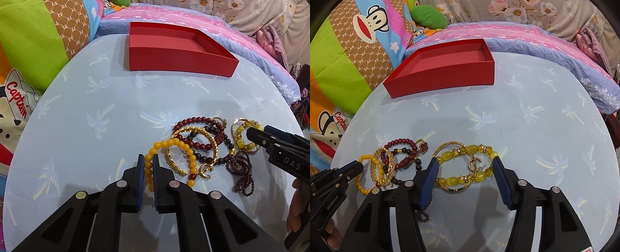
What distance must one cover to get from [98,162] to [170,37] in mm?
432

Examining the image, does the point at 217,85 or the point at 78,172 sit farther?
the point at 217,85

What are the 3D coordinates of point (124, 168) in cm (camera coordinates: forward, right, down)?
(13.3, -3.2, 4.5)

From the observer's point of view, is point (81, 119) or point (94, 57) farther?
point (94, 57)

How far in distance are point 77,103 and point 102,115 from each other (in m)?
0.05

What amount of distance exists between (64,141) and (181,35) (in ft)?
1.51

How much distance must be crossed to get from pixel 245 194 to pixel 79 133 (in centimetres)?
21.9

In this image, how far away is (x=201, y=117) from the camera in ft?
0.61

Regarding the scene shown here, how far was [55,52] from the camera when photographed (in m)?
0.20

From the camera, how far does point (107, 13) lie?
1.470 feet

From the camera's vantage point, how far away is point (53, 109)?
0.526 ft

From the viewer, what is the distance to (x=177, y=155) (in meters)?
0.15

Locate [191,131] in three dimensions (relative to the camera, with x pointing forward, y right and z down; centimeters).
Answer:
(16.5, 4.6, 0.7)

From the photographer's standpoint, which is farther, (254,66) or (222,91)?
(254,66)

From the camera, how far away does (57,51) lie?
0.661ft

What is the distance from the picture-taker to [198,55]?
21.6cm

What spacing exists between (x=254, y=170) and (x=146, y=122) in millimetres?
170

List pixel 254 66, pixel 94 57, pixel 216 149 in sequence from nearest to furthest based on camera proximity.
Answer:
pixel 216 149 → pixel 94 57 → pixel 254 66

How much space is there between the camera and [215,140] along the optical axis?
0.15 metres

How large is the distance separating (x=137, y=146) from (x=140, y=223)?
8.5 centimetres

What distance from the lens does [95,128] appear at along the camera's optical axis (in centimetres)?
15.4

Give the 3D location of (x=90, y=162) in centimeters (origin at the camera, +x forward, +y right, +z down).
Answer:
(13.0, -7.0, 4.0)

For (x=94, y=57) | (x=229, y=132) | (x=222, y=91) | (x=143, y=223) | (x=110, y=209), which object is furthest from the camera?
(x=94, y=57)
